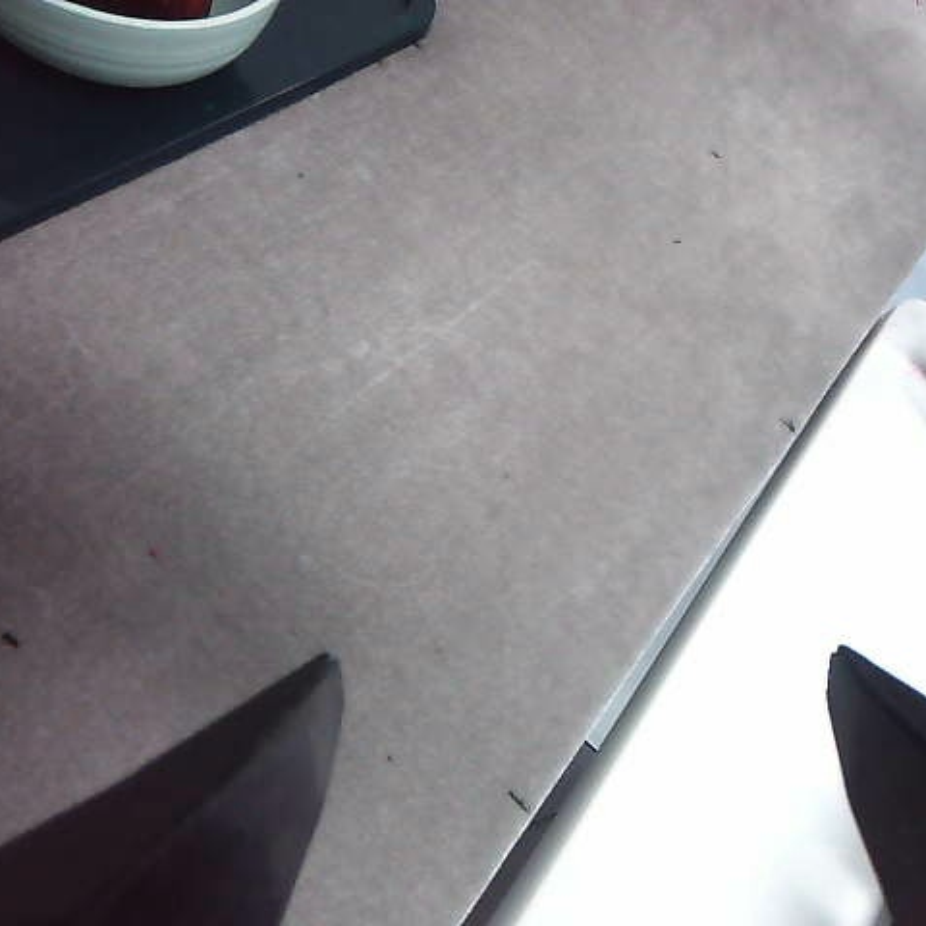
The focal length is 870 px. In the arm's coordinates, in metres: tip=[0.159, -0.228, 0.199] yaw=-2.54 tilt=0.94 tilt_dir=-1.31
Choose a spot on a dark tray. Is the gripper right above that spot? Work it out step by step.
Dark tray: at (47, 139)
Spot straight below the gripper: (349, 828)
Error right in the picture ≈ -0.132 m
Error up in the picture ≈ 0.211 m
Picture right, in the arm's axes = (cos(yaw), sin(yaw)) = (cos(-2.54), sin(-2.54)) = (-0.824, -0.566)
Picture up, in the arm's axes = (-sin(yaw), cos(yaw)) = (0.566, -0.824)
Move = error right × picture right + error up × picture up = -0.132 × (-0.824, -0.566) + 0.211 × (0.566, -0.824) = (0.228, -0.099) m
New position = tip + move = (0.159, -0.228) + (0.228, -0.099) = (0.387, -0.327) m
Length of the move = √(0.228² + (-0.099)²) = 0.249 m
Lined up (within 0.02 m)? 0.249 ≥ 0.02, so no
